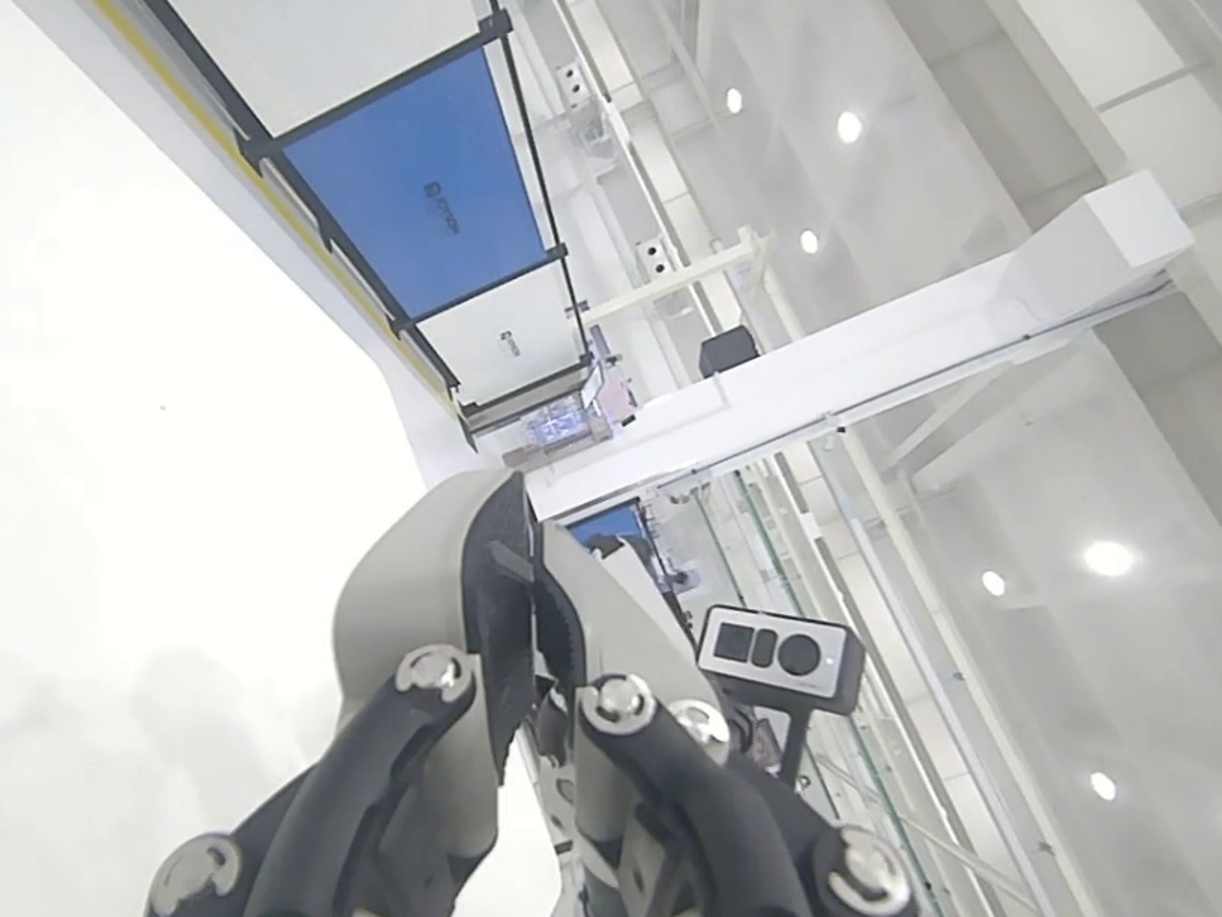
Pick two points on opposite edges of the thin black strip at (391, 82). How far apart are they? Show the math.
Actual size ≈ 80.5 cm
Edge pixels: (254, 158), (509, 18)
Apparent size = √((509 − 254)² + (158 − 18)²) = 291 px
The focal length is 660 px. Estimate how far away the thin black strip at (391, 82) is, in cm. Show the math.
Depth = focal length × actual size ÷ apparent size = 660 × 80.5 ÷ 291 = 182.6 cm
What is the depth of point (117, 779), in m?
0.220
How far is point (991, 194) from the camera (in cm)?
314.7
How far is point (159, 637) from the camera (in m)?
0.264
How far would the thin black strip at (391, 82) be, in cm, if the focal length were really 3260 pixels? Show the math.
Depth = focal length × actual size ÷ apparent size = 3260 × 80.5 ÷ 291 = 901.8 cm
